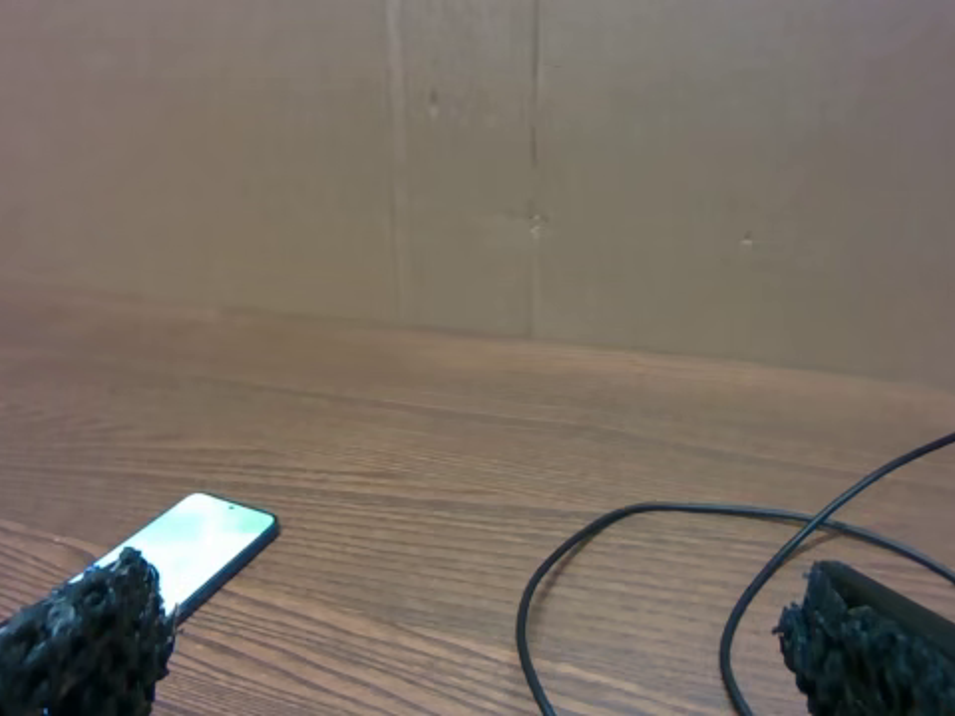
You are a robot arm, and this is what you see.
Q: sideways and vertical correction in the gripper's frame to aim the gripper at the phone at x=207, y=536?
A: Go 17.0 cm to the left and 18.5 cm down.
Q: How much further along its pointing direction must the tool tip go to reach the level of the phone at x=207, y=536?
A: 23.0 cm along the approach axis.
